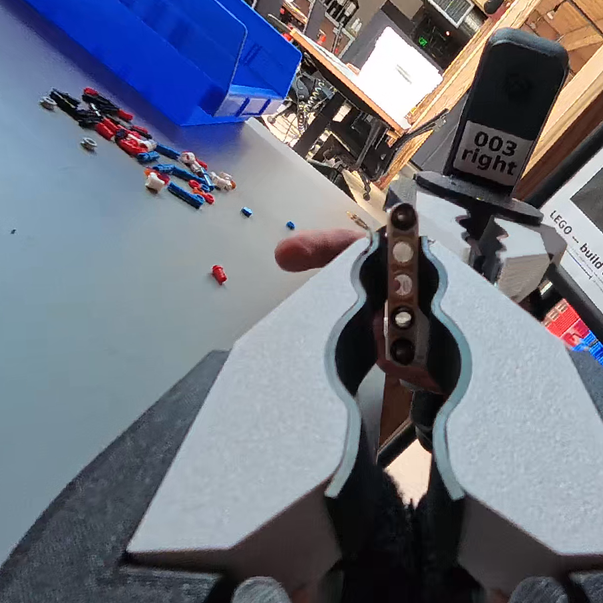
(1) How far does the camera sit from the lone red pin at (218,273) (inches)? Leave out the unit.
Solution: 12.9
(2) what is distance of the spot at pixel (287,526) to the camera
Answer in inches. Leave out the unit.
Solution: 2.7
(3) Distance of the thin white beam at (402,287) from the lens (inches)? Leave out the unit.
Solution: 4.8
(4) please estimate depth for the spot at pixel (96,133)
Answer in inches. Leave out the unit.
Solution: 15.0
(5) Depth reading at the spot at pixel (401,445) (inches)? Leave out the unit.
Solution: 30.7
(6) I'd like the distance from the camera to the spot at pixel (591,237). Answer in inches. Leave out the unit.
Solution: 25.0
